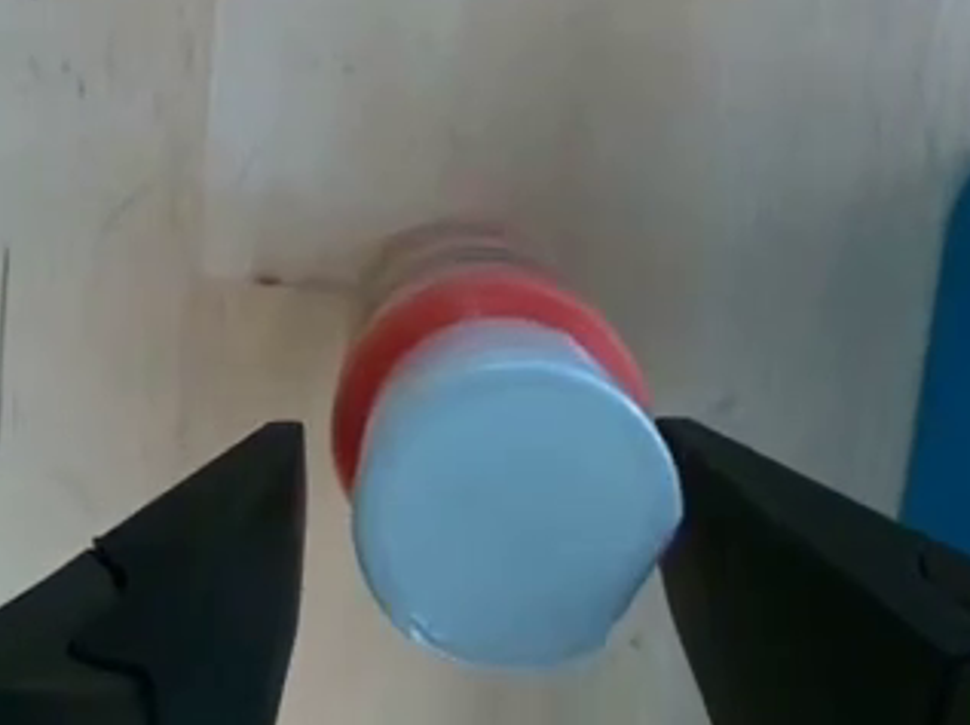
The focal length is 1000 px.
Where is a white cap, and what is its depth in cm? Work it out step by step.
Location: (515, 472)
Opposite edges: (412, 633), (595, 366)
Span in pixels = √((595 - 412)² + (633 - 366)²) = 324 px
True span ≈ 2.6 cm
Depth = focal length · true span / span in pixels = 1000 · 2.6 / 324 = 8.0 cm
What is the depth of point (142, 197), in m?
0.174
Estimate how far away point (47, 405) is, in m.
0.179
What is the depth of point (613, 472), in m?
0.079
